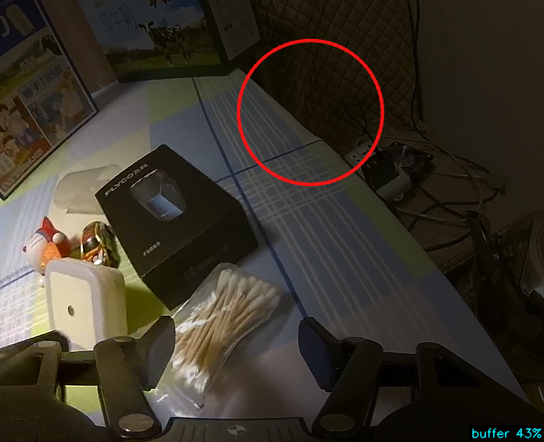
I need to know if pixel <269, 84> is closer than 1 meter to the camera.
Yep

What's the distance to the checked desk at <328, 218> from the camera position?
From the viewpoint of this photo, the checked desk at <328, 218> is 0.253 meters away.

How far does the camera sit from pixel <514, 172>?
By my estimate, pixel <514, 172> is 0.593 meters from the camera.

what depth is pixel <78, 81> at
The distance from the camera to pixel <78, 81> is 0.461 meters.

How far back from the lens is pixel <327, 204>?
From where the picture was taken, pixel <327, 204> is about 0.262 meters away.

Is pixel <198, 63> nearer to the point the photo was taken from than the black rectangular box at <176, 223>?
Nope

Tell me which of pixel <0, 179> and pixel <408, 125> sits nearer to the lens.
From the camera's viewpoint, the closer of pixel <0, 179> and pixel <408, 125> is pixel <0, 179>.

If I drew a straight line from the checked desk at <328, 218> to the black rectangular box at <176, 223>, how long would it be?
The segment joining the checked desk at <328, 218> and the black rectangular box at <176, 223> has a length of 0.110 meters.

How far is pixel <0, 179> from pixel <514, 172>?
From pixel <0, 179> to pixel <514, 172> it is 0.949 meters.

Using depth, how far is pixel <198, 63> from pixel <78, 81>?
The straight-line distance between pixel <198, 63> and pixel <78, 81> is 0.203 meters.

